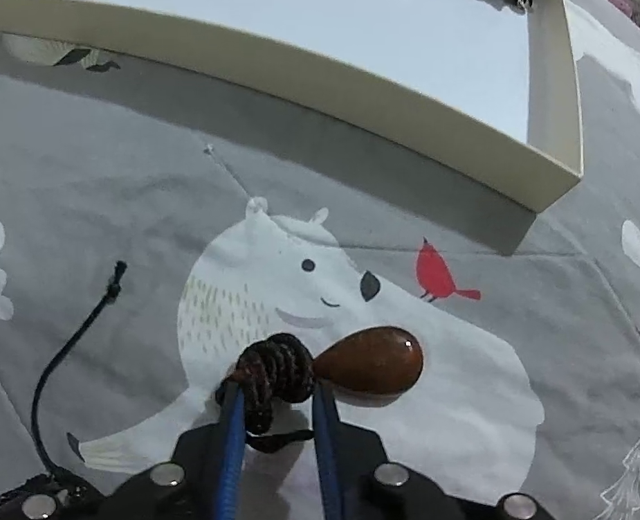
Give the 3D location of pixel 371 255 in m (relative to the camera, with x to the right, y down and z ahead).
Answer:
(0.019, -0.002, 0.158)

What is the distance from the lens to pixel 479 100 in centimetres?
19.8

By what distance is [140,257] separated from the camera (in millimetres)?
144

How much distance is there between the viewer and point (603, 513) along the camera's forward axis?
0.137 meters

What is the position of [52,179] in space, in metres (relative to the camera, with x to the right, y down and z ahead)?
(-0.109, -0.035, 0.149)

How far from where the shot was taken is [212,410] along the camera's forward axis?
13.1 centimetres

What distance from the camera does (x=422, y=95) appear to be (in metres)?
0.146

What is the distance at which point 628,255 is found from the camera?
0.607ft

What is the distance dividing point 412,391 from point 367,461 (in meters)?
0.061

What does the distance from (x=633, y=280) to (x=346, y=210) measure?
0.159 meters

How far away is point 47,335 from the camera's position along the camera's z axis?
12.8 centimetres

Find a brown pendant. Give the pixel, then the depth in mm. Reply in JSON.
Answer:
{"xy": [376, 367], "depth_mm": 137}

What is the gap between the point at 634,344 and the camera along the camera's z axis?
167 mm

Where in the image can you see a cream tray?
[276,37]

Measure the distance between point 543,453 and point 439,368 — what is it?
2.42 inches

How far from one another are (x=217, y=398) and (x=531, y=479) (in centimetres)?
12.6

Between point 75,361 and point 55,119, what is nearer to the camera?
point 75,361

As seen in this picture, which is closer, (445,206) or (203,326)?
(203,326)

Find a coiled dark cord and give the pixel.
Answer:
(276, 376)

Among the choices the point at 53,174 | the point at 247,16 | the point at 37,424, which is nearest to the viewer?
the point at 37,424
